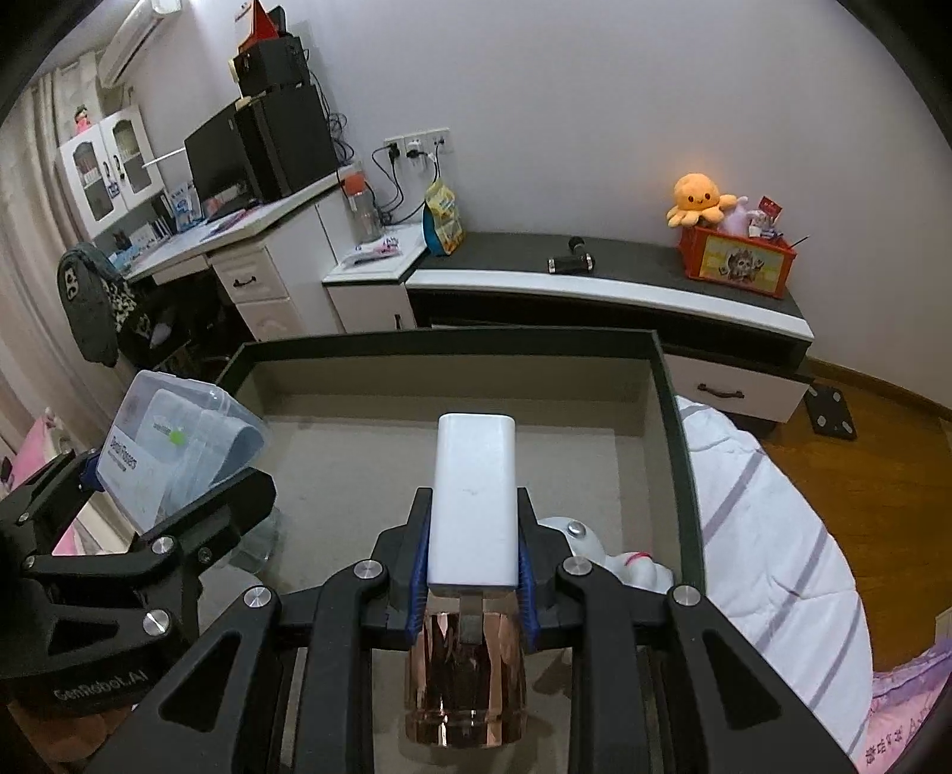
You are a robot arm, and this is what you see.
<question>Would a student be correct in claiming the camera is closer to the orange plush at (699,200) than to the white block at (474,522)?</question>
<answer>No.</answer>
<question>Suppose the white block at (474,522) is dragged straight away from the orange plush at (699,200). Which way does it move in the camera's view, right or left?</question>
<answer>Left.</answer>
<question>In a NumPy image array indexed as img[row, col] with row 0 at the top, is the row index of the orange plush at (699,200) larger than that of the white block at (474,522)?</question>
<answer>No.</answer>
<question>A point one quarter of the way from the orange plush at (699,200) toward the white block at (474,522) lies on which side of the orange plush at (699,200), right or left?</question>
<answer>Left.</answer>
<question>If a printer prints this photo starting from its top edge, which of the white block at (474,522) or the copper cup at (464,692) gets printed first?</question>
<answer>The white block.</answer>
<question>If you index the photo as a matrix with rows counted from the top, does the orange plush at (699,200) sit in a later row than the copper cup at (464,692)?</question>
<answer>No.</answer>
